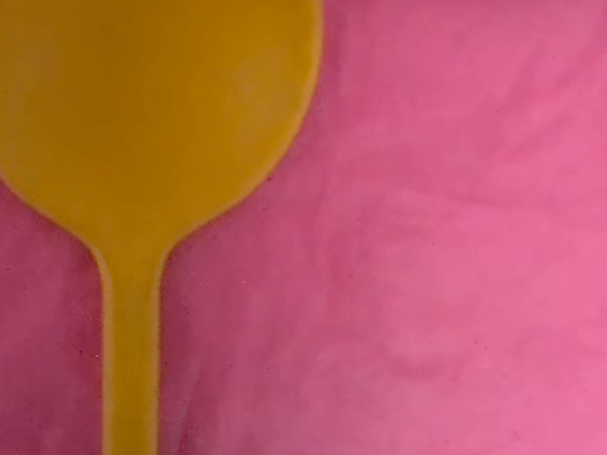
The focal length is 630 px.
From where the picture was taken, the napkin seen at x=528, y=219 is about 9.9 cm away.
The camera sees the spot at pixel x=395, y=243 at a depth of 9.4 cm.
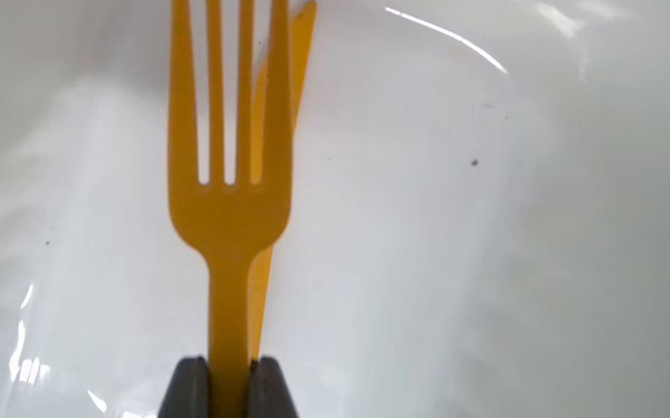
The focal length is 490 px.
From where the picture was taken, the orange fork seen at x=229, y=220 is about 8.8 cm away.
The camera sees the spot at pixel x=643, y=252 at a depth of 13.1 cm.
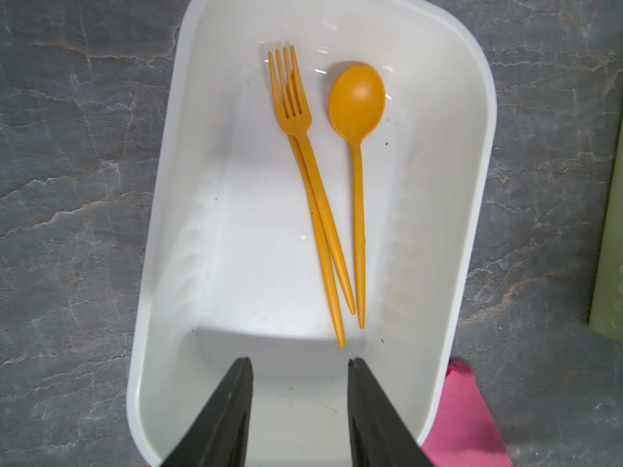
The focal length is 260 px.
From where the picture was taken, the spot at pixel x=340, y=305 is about 20.6 cm away.
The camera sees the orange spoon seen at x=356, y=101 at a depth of 17.7 cm.
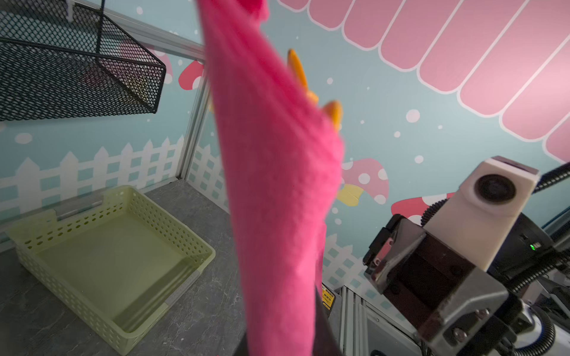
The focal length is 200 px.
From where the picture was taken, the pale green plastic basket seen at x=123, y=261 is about 44.8 cm away.
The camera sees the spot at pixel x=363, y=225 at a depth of 62.9 cm.
